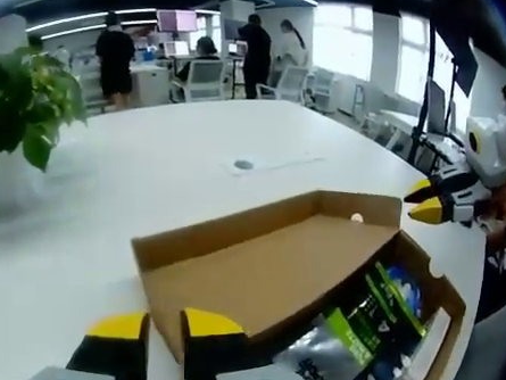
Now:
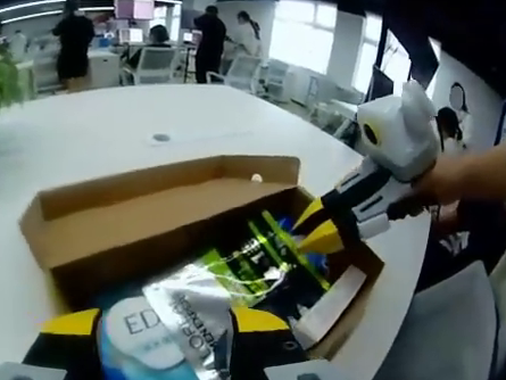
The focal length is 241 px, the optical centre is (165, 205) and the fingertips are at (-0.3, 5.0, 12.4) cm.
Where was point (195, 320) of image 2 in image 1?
out of view
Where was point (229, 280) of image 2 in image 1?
[350, 339]
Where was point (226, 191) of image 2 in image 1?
[329, 233]
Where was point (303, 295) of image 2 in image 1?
[405, 344]
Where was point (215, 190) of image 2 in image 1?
[316, 231]
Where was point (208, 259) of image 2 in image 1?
[333, 319]
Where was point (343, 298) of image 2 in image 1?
[435, 343]
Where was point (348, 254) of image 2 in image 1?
[438, 297]
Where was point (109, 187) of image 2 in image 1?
[214, 232]
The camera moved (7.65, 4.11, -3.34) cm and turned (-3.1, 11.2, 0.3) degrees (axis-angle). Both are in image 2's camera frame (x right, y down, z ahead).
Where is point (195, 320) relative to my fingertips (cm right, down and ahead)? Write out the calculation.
Same point in image 1: out of view, so can't triangulate
Estimated depth ≈ 19.0 cm
Right of the camera ≈ 2.6 cm
Down from the camera ≈ 10.0 cm
From the fingertips = (right, down, depth) − fingertips = (2.6, 10.0, 19.0) − (-0.3, 5.0, 12.4) = (2.9, 5.0, 6.6) cm
If I closed now, would that point be between the fingertips? no
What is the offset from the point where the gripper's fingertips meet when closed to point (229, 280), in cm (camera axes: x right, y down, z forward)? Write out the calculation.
Same point in image 1: (350, 339)
Lens distortion: too large to triangulate
Estimated depth ≈ 21.3 cm
Right of the camera ≈ 6.0 cm
Down from the camera ≈ 7.1 cm
From the fingertips = (right, down, depth) − fingertips = (6.0, 7.1, 21.3) − (-0.3, 5.0, 12.4) = (6.3, 2.1, 8.9) cm
If I closed now, would that point be between the fingertips? no
